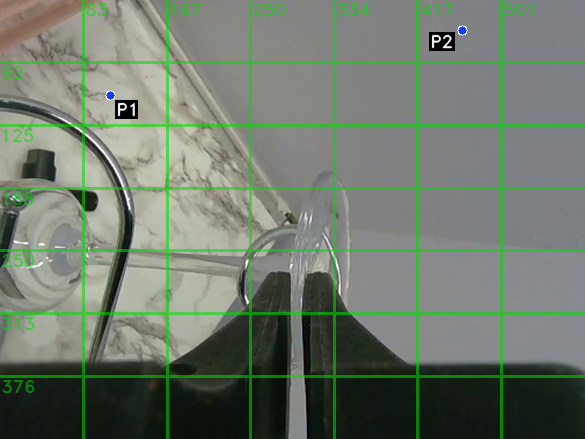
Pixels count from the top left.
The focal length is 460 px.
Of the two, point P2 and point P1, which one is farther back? point P1
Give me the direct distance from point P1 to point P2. 33.8 centimetres
